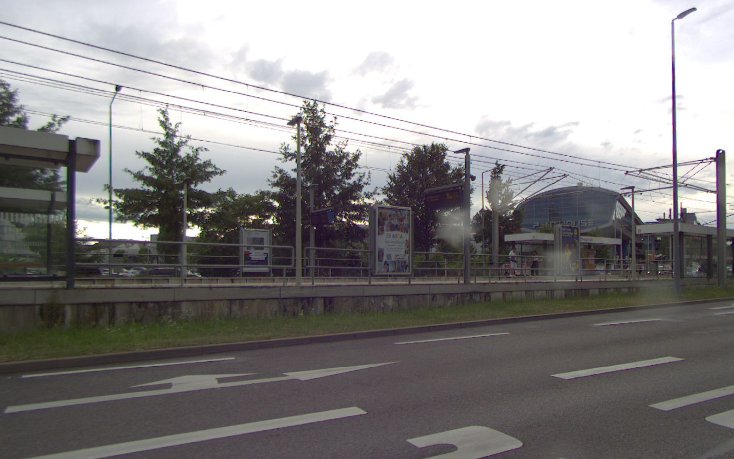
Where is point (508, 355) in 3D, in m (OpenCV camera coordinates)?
(2.27, 1.95, 7.78)

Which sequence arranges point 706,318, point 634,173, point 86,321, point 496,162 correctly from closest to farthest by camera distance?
point 86,321 → point 706,318 → point 634,173 → point 496,162

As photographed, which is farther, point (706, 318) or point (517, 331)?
point (706, 318)

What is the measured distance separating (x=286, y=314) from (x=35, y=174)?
22.2m

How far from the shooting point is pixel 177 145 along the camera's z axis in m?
34.5

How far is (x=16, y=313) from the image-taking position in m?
8.48

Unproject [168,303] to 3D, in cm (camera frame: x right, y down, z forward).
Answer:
(-408, 146, 999)

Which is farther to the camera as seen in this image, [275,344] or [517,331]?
[517,331]

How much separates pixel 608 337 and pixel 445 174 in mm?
35386

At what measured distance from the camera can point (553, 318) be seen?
12.8 metres

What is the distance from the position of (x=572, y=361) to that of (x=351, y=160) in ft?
113

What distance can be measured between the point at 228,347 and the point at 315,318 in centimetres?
273

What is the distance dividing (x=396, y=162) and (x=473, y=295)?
3139 cm

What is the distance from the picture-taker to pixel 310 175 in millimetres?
38373

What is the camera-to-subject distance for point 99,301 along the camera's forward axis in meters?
9.26

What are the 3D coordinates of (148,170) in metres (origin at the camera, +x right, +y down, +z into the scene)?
(-15.26, -3.90, 34.46)

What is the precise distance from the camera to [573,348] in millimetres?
8349

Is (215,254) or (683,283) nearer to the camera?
(683,283)

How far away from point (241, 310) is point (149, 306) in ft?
6.12

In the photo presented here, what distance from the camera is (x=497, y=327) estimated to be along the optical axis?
10.8m

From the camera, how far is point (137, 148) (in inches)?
1255

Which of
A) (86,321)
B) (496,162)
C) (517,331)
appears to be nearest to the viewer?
(86,321)

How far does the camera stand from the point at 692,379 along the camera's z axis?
6.34 m
